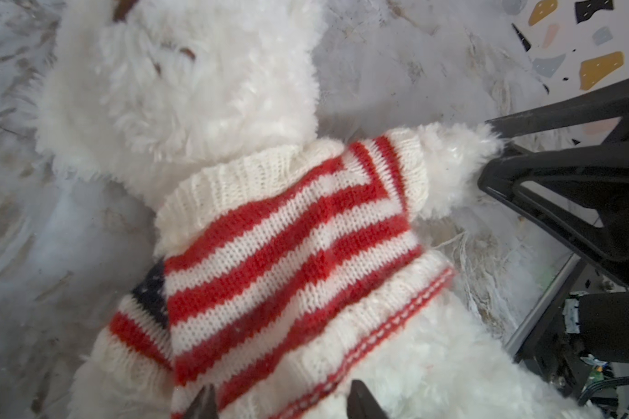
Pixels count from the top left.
Is the red-and-white striped sweater at pixel x=298, y=267 situated farther than 3 cm from the tips of the gripper's fingers, straight-line? Write 1 for yes and 0 for no.
Answer: 1
Up or down: which image direction moves the gripper away from the teddy bear?
Answer: down
